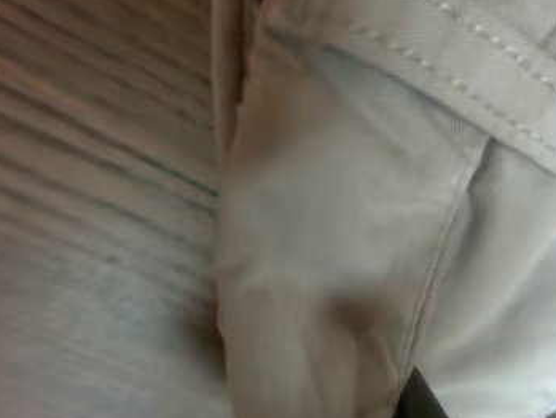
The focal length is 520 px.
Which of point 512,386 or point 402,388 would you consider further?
point 512,386

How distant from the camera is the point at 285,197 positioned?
9.6 centimetres

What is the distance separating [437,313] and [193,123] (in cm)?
7.3

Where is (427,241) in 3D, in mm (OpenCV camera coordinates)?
(30, 7, 100)

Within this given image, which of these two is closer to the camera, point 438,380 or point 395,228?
point 395,228

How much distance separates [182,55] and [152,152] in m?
0.02

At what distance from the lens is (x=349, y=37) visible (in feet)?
0.34

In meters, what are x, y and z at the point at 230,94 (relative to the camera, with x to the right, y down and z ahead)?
(-0.010, -0.024, 0.113)

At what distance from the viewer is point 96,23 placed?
0.367 feet

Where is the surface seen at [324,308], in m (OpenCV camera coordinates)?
(0.008, 0.017, 0.090)

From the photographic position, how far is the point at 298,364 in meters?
0.08

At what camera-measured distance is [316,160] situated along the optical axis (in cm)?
9.9

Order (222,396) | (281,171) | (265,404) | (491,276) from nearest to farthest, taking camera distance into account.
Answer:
(265,404) < (281,171) < (491,276) < (222,396)

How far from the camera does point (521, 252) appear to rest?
12.0cm

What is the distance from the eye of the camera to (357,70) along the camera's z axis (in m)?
0.10

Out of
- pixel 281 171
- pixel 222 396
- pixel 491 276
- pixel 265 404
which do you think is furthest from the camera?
pixel 222 396

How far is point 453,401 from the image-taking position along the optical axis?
5.42 inches

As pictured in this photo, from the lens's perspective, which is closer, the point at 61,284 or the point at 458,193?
the point at 458,193

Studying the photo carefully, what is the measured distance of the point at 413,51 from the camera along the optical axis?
10.3cm

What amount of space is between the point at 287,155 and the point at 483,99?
0.148ft

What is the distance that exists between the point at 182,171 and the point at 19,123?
0.04m

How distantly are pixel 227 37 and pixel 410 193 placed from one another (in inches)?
1.94

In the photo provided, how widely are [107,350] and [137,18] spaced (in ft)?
0.28
